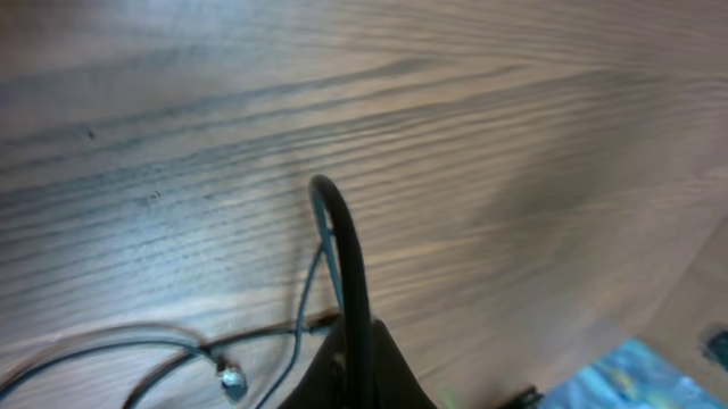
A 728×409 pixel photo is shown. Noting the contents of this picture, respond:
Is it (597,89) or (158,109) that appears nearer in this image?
(158,109)

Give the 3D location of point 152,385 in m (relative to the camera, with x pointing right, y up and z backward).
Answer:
(-0.117, -0.100, -0.202)

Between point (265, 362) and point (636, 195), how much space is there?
425mm

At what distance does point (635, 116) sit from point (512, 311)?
223 mm

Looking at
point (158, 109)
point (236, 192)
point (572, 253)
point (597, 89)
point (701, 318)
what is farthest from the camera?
point (701, 318)

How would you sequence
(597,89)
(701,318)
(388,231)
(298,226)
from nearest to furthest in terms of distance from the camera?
(298,226) → (388,231) → (597,89) → (701,318)

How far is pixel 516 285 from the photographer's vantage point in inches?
14.60

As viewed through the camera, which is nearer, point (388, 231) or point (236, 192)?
point (236, 192)

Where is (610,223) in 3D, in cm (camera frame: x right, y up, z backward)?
(27.7, -2.0, -41.4)

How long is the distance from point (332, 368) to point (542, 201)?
296 mm

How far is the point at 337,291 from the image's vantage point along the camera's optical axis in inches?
9.36

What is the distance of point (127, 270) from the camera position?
163mm

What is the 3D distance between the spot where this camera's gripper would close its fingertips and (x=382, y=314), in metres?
0.188

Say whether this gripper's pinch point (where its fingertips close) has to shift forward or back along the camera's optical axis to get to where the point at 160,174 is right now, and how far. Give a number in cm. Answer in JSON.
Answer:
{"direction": "forward", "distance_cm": 5.6}

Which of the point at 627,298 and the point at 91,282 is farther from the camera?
the point at 627,298

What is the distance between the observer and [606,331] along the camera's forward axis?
0.649 meters

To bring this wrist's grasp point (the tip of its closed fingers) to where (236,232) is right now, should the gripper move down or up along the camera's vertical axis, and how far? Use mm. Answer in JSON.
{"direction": "up", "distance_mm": 20}

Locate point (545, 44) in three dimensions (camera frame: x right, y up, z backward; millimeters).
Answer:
(111, 99, -225)

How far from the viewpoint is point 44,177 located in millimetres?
131

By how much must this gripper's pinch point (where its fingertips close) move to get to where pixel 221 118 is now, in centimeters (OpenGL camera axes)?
(-5.8, 6.9, -5.7)

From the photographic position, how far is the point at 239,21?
13.8cm

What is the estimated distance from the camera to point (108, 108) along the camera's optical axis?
13.1 centimetres

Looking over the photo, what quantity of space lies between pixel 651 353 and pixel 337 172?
3.281 feet

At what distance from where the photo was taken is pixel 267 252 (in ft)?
0.646

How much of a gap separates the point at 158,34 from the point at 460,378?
0.426 m

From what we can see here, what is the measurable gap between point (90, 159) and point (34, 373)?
0.354 ft

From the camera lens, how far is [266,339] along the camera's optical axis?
0.228 meters
